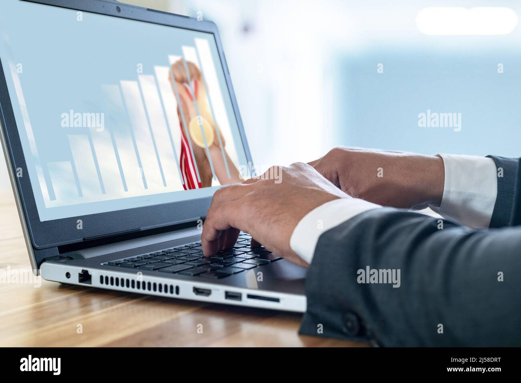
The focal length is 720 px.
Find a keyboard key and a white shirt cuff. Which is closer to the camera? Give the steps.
Keyboard key: pixel (175, 268), depth ≈ 60.7 cm
White shirt cuff: pixel (324, 223), depth ≈ 55.0 cm
Compare the depths: 55.0 < 60.7
Answer: white shirt cuff
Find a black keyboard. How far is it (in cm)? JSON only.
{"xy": [200, 263], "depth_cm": 63.3}
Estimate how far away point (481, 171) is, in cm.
81.3
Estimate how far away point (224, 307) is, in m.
0.571
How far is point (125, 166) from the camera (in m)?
0.786
